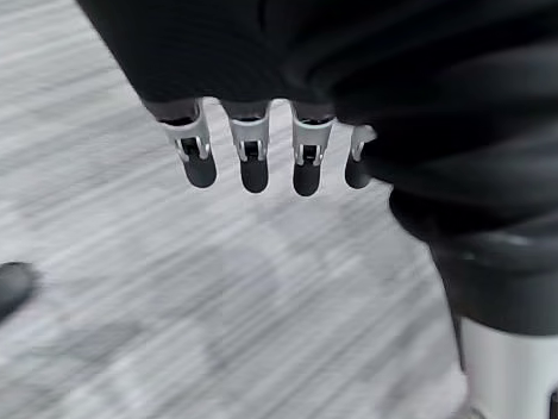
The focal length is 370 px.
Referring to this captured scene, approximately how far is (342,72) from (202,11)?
27 millimetres

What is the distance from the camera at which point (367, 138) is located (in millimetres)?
126

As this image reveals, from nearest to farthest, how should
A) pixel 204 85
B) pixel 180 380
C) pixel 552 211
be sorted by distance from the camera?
pixel 552 211
pixel 204 85
pixel 180 380

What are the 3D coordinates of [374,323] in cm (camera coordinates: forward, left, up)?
(71.7, -18.9, -22.5)

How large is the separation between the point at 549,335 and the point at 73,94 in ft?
2.324

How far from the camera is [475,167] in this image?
0.058 meters

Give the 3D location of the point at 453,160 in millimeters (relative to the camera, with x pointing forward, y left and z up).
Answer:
(61, -30, 8)

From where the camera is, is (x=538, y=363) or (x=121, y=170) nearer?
(x=538, y=363)

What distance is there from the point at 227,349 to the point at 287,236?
0.727ft

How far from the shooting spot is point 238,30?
2.85 inches

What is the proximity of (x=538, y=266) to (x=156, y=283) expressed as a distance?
62.1cm

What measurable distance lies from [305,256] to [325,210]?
9.9 centimetres

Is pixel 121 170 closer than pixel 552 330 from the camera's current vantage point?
No

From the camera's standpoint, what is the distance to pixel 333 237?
28.19 inches

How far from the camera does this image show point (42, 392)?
565 millimetres

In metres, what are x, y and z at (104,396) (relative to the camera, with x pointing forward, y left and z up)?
(0.583, 0.265, -0.286)

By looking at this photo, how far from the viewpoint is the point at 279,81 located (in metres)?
0.087

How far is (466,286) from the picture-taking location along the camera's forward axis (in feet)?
0.247

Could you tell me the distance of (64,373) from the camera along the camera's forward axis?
1.885ft

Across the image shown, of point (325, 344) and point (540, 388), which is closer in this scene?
point (540, 388)

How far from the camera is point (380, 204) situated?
2.475 ft

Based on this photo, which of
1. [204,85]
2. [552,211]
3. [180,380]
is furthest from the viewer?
[180,380]

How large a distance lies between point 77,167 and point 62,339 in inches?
10.39
